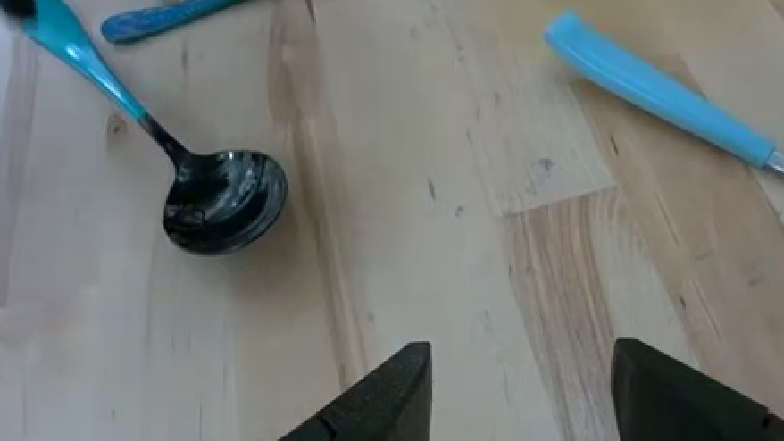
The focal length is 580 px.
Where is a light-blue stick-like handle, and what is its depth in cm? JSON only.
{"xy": [586, 50], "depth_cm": 20.2}
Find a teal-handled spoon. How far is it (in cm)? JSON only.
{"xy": [131, 25], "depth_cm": 24.6}
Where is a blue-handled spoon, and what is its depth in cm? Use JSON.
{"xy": [229, 184], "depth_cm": 18.5}
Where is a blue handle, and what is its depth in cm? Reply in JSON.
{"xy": [56, 31], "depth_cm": 24.7}
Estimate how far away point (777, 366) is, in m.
0.160
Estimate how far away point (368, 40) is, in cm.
23.3
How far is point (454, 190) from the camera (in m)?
0.196
